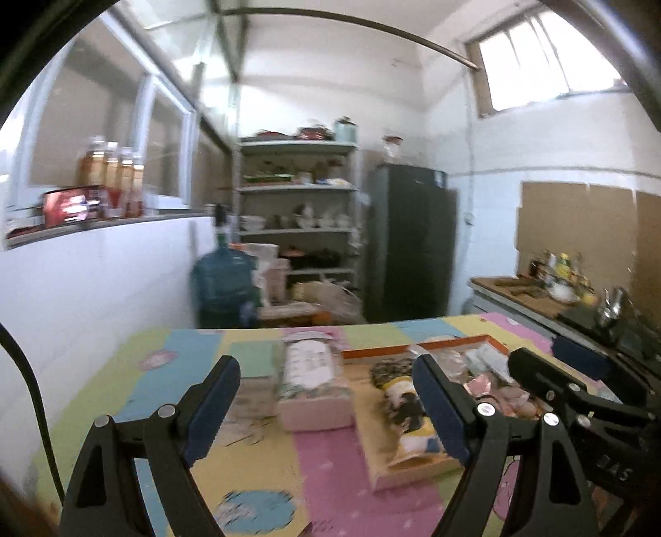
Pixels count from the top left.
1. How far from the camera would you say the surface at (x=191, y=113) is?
93.1 centimetres
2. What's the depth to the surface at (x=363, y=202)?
231.2 centimetres
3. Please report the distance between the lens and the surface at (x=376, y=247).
213.2 centimetres
